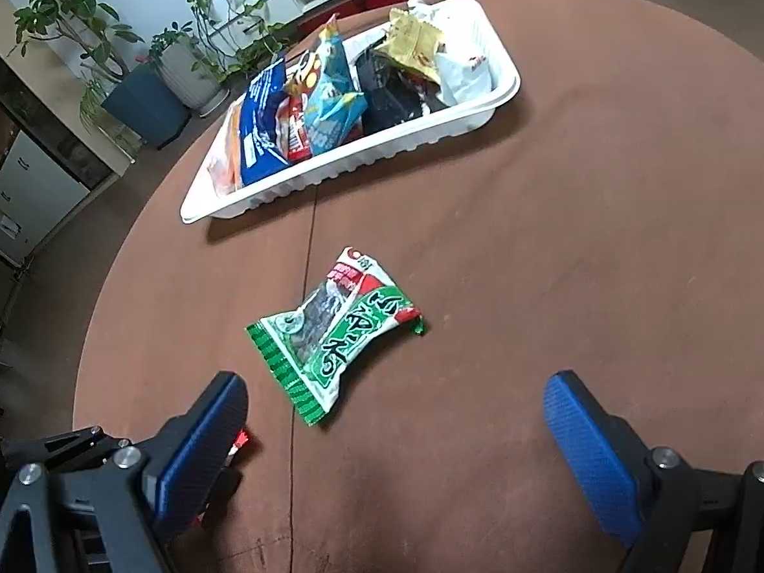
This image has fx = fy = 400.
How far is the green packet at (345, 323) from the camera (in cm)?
19.2
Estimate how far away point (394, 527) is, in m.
0.135
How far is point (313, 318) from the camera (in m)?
0.193
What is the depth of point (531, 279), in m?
0.171
